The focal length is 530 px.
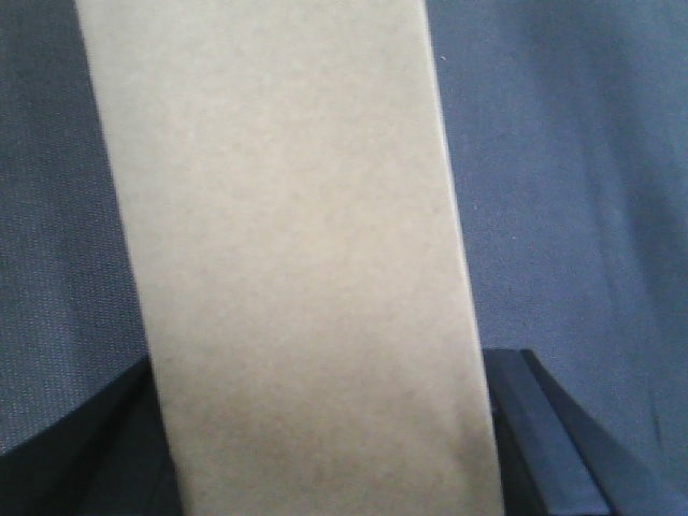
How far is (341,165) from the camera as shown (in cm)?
7.8

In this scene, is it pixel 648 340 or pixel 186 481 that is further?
pixel 648 340

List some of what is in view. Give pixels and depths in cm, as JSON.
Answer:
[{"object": "box", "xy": [291, 259], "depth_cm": 7.8}]

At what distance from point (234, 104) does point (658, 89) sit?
23.31 inches

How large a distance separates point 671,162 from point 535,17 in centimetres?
21.3

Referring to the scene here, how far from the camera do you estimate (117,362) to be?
0.276 meters

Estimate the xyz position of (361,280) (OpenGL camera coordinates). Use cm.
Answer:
(0.4, -0.7, -7.8)

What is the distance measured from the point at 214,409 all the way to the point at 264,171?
0.116 ft

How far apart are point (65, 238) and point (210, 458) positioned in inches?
9.24

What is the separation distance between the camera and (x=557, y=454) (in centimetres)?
6.8

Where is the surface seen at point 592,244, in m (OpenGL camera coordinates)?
(0.222, -0.008, -0.464)

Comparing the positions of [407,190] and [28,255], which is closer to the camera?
[407,190]

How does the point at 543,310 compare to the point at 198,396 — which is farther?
the point at 543,310

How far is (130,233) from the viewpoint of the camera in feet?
0.265

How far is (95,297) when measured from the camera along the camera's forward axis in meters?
0.279

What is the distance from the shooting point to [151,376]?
0.287 feet

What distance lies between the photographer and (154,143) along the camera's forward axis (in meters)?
0.080

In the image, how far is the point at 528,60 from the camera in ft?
1.493
